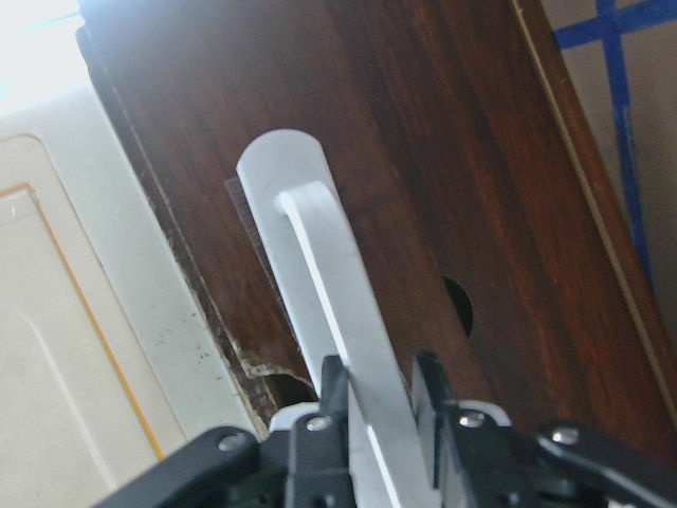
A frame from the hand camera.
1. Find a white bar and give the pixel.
(329, 287)
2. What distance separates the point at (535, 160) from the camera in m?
0.240
